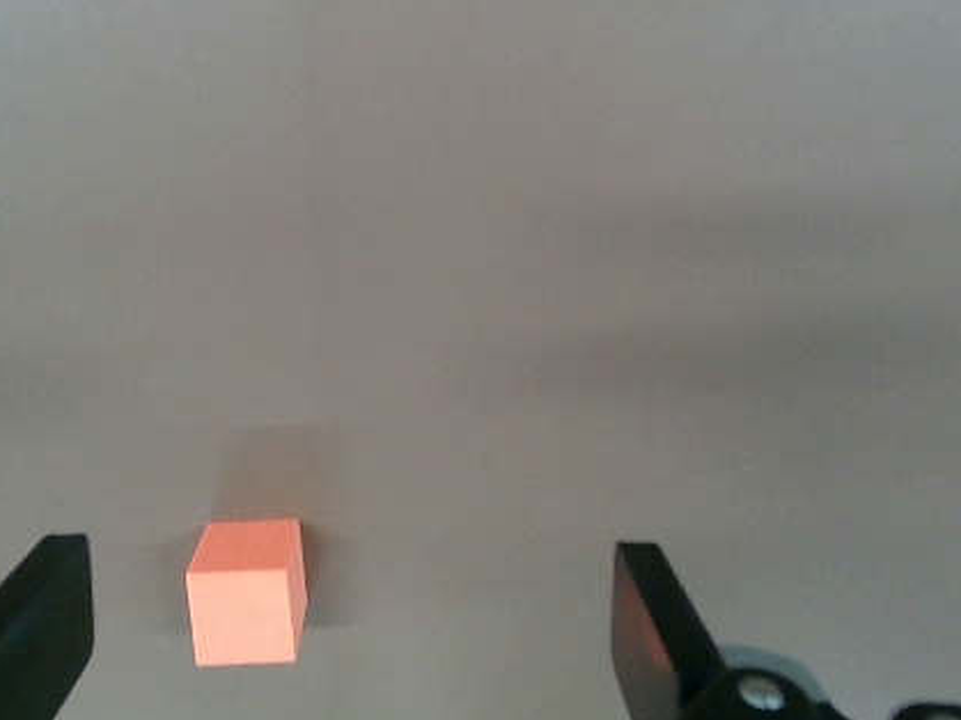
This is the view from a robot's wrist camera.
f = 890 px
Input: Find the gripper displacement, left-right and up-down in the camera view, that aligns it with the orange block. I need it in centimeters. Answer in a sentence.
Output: You'd go 8.7 centimetres to the left and 17.7 centimetres down.
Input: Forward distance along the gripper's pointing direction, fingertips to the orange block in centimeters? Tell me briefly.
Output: Roughly 33.7 centimetres ahead of the tips.
